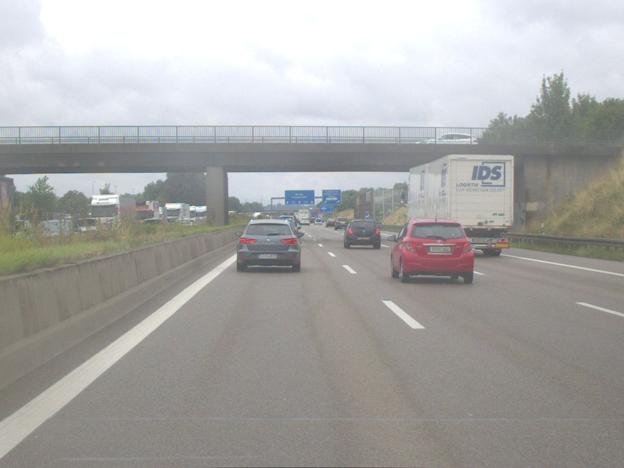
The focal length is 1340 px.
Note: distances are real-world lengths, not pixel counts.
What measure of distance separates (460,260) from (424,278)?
0.88 metres

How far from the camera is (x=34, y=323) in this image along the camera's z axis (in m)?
13.0

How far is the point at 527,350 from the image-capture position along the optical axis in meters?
15.9

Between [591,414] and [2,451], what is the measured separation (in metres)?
4.74

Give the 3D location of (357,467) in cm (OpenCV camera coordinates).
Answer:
(29, 144, 835)

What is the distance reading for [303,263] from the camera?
111 ft

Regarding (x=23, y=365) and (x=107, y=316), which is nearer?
(x=23, y=365)

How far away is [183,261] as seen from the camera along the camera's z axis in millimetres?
29808

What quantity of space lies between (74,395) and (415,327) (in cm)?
810

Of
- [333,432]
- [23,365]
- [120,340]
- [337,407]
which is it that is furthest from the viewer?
[120,340]

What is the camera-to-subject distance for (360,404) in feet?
36.6

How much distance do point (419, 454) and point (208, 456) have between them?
1389 mm

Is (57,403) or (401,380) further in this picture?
(401,380)

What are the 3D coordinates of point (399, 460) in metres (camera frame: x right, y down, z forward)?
(0.57, 1.45, 8.64)

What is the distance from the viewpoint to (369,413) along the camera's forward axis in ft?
35.0

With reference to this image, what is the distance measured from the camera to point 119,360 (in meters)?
14.5

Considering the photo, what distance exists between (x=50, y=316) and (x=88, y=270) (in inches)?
114

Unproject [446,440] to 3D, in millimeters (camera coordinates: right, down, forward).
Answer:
(937, 1430, 9312)

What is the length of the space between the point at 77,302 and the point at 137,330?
2.69 metres

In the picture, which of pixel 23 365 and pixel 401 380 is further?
pixel 401 380

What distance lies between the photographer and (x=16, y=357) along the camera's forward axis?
1200cm

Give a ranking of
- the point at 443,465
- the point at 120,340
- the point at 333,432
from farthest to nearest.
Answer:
the point at 120,340 → the point at 333,432 → the point at 443,465

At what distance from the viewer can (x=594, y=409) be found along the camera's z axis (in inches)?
430
